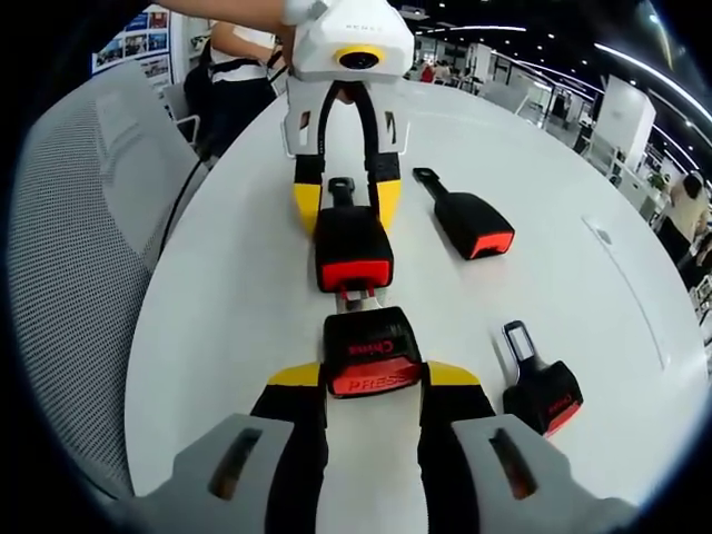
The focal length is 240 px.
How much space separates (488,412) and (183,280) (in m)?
0.227

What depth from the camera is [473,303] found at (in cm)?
16.1

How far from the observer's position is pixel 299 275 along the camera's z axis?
172 mm

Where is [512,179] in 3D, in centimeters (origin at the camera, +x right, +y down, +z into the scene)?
(23.0, -13.4, 29.7)

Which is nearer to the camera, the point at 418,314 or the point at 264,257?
the point at 418,314

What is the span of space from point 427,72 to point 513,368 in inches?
229.99

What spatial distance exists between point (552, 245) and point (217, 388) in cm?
33.9

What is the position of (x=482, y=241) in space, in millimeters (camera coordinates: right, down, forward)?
(93, -19, 169)

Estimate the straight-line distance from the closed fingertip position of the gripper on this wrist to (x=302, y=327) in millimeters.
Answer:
53

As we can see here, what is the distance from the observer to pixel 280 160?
11.89 inches

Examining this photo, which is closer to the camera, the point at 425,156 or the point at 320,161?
the point at 320,161

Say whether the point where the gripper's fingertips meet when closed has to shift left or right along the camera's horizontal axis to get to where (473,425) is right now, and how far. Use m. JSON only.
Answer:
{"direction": "right", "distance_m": 0.030}

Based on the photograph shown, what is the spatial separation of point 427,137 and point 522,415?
431mm

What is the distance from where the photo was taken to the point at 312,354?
0.438 feet

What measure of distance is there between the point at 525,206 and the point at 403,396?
0.914ft

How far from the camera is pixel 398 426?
10.7 cm

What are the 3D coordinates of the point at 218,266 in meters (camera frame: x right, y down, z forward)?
(-0.123, 0.000, 0.173)

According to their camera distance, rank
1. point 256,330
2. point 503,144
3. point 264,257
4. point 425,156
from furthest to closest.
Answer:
point 503,144 > point 425,156 > point 264,257 > point 256,330

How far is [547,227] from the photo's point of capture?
228 mm

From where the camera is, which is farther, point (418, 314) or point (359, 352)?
point (418, 314)

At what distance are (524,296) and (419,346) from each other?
10.7cm

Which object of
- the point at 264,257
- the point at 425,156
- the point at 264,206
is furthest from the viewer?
the point at 425,156

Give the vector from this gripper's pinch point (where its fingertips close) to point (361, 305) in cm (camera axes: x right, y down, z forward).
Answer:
(-0.6, -3.6, 2.8)

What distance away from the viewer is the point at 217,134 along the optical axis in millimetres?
1062

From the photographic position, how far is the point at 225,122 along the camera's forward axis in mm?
965

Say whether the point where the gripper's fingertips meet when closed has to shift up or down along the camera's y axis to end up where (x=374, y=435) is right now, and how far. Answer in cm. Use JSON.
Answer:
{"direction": "down", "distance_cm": 2.9}

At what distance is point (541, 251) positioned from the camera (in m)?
0.200
